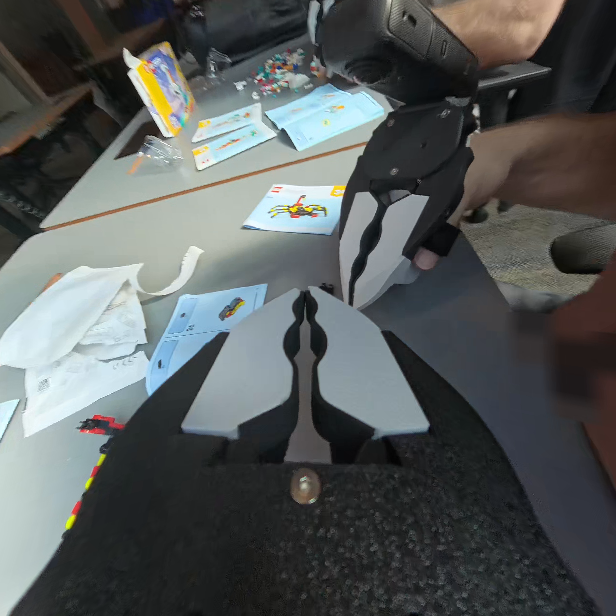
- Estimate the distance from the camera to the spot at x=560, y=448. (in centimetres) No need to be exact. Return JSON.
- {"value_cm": 16}
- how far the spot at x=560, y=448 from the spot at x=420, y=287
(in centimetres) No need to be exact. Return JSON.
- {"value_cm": 15}
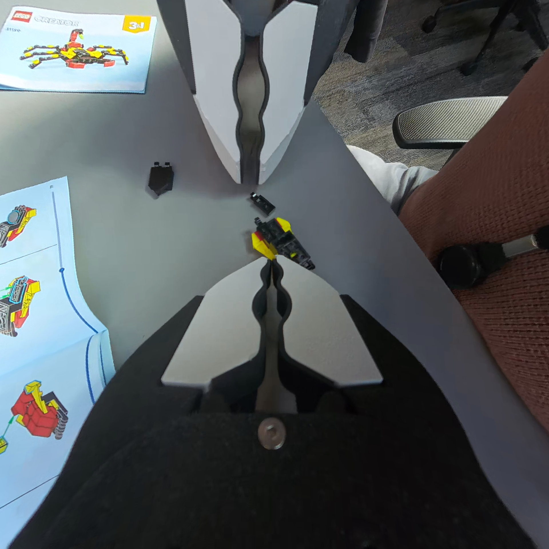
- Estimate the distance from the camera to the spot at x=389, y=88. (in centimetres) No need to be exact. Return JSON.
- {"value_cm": 124}
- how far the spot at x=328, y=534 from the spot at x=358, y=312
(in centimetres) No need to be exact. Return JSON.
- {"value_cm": 6}
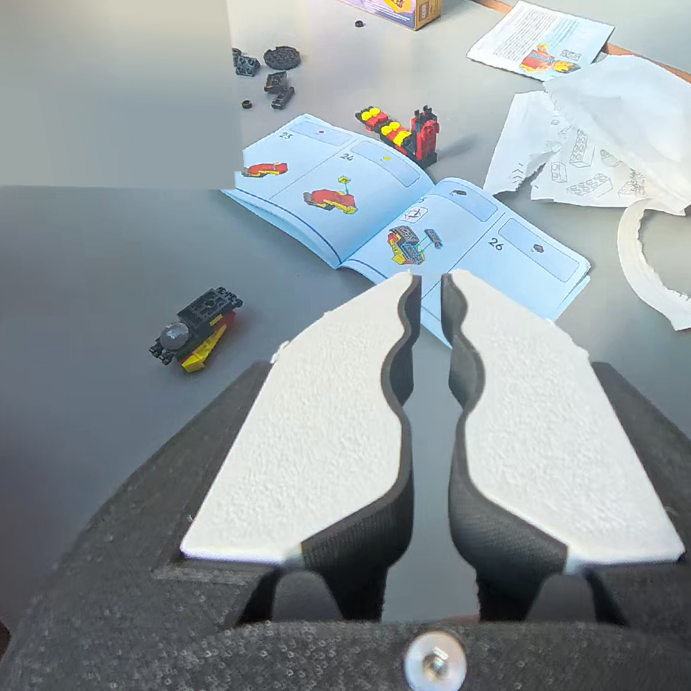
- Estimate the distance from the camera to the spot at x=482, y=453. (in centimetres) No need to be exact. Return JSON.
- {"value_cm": 8}
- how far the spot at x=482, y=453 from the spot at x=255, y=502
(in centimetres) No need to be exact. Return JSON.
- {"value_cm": 3}
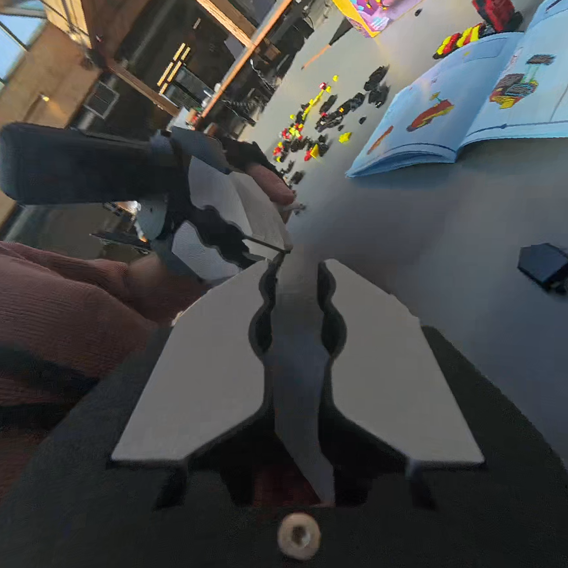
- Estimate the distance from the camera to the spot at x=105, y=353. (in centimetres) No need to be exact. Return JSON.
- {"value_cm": 27}
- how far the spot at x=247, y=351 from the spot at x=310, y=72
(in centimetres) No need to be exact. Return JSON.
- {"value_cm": 81}
